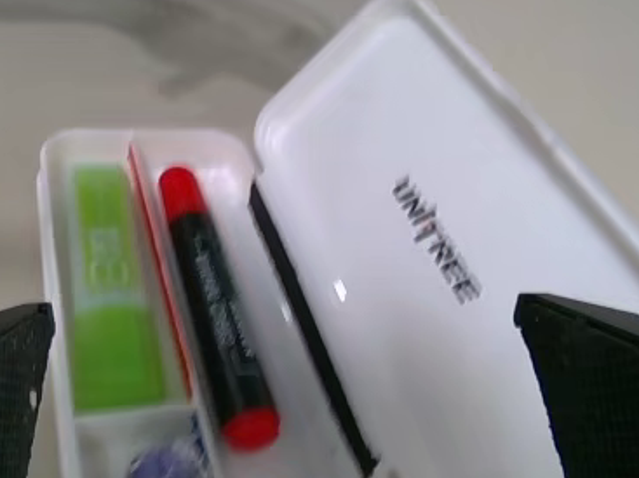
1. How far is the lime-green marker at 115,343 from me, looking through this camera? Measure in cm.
21.7 cm
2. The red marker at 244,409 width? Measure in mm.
15 mm
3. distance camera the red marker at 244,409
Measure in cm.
19.8 cm
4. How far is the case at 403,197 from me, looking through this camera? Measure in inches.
8.6 in
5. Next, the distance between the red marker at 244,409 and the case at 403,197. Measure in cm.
8.3 cm
